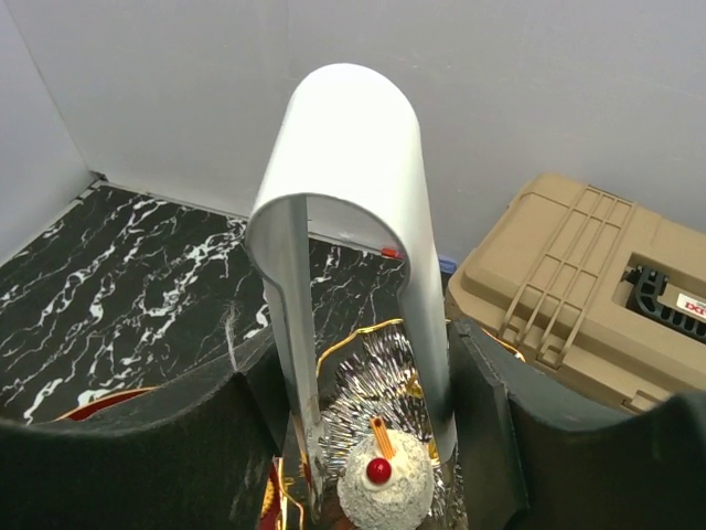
What is the true 3D distance from the cupcake near x=386, y=491 to the point at x=517, y=484?
A. 0.100 m B. 0.195 m
B. 0.195 m

What is the true 3D distance from the point at x=205, y=487 to the point at x=96, y=374?
A. 0.607 m B. 1.137 m
A. 0.607 m

What is the true 3D distance from the point at x=267, y=119 to the point at x=220, y=433?
A. 0.168 m B. 0.084 m C. 0.666 m D. 0.335 m
C. 0.666 m

What is the true 3D distance from the point at x=34, y=390 to the point at x=28, y=171?
A. 0.840 m B. 0.384 m
B. 0.384 m

Relative to the camera, is the cupcake near x=386, y=491 nearer than the point at x=34, y=390?
A. Yes B. No
A. Yes

In terms of distance to the camera, which is greater: the point at x=517, y=484 or the point at x=28, y=171?
A. the point at x=517, y=484 B. the point at x=28, y=171
B. the point at x=28, y=171

Is the point at x=96, y=374 more than 1.1 m from where the picture was taken?
A. Yes B. No
B. No

From the camera, how far is the point at x=205, y=487?
A. 0.146 m B. 0.277 m C. 0.041 m D. 0.077 m
D. 0.077 m

